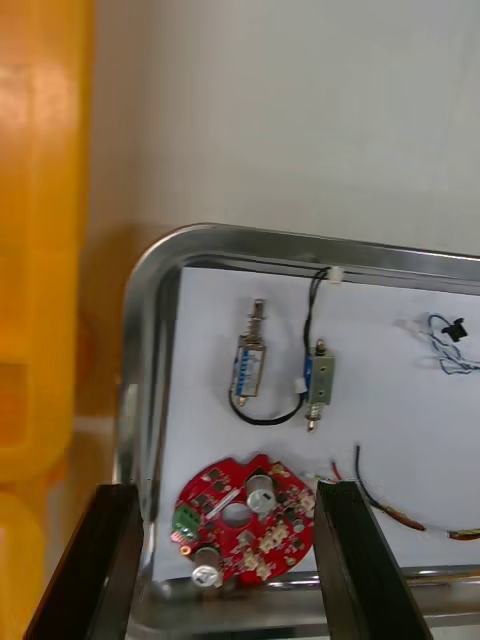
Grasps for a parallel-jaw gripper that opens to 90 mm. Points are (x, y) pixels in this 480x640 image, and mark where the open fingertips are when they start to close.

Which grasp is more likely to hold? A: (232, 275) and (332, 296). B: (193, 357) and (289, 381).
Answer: B

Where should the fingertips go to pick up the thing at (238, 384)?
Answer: [[215, 348], [278, 356]]

